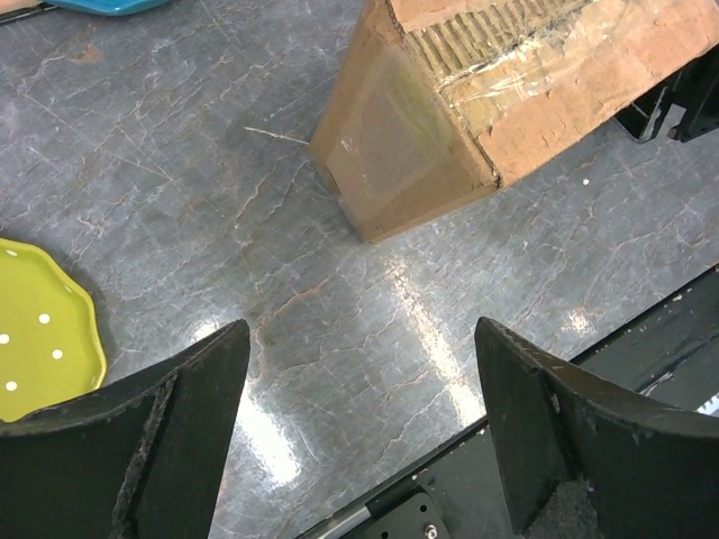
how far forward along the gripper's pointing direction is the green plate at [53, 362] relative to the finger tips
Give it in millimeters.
about 77mm
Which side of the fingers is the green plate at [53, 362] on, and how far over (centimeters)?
left by 23.5cm
